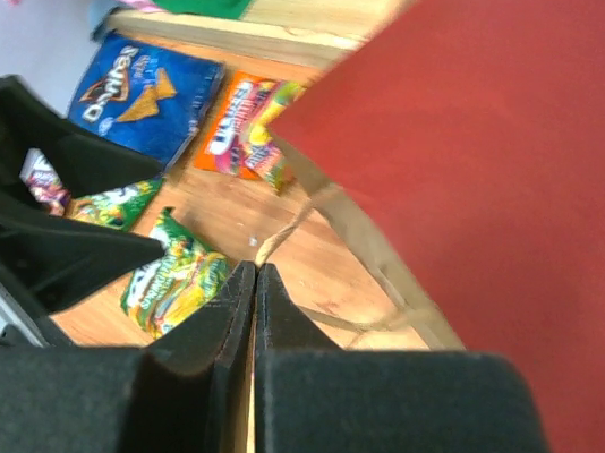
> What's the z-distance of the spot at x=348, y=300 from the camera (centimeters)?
The range from the camera to the spot at x=348, y=300 is 41.4 centimeters.
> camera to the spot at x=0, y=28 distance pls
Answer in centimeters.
From where the picture was taken, the spot at x=0, y=28 is about 65.2 centimeters away.
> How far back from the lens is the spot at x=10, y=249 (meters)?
In camera coordinates, the spot at x=10, y=249 has a depth of 0.224 meters.
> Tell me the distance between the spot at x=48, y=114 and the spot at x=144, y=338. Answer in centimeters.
The vector from the spot at x=48, y=114 to the spot at x=144, y=338 has a length of 30.3 centimeters.
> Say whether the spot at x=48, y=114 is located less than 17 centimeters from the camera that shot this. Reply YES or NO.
NO
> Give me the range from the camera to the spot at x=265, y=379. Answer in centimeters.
The spot at x=265, y=379 is at a depth of 3.2 centimeters.
